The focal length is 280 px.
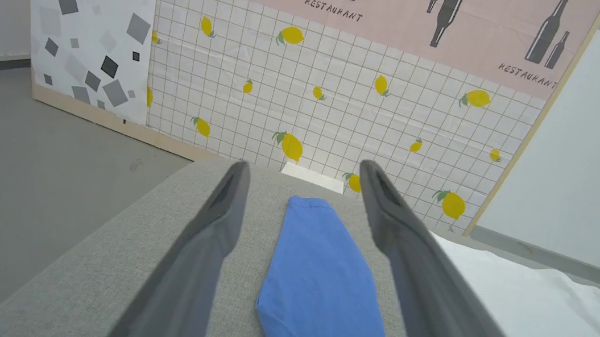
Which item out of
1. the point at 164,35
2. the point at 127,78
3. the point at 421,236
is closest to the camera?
the point at 421,236

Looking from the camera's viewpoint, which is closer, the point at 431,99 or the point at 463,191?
the point at 431,99

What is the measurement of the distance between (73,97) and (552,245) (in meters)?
2.114

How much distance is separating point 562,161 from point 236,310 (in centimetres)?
131.7

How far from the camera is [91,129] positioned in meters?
1.120

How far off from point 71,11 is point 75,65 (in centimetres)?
19.9

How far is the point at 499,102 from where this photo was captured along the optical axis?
831 millimetres

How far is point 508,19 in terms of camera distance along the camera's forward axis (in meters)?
0.743

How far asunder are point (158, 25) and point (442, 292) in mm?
1118

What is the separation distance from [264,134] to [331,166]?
0.270m

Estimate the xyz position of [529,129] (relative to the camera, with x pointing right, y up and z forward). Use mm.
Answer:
(701, 119, 845)

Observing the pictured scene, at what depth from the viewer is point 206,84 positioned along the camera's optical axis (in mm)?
972

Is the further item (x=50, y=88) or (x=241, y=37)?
(x=50, y=88)

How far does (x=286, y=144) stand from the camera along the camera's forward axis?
3.314 ft

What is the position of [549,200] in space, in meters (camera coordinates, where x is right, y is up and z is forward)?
(0.988, -0.127, 1.109)

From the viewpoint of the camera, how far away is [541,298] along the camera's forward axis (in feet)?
1.254

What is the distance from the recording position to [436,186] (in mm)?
969

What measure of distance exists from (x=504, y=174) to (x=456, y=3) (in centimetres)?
55.4

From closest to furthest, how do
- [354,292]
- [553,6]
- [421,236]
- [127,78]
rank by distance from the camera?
[421,236]
[354,292]
[553,6]
[127,78]

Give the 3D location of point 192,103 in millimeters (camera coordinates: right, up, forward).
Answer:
(-401, 243, 1016)

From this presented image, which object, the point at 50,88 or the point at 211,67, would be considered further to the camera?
the point at 50,88

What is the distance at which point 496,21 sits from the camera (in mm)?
751

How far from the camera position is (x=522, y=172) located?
1.082m
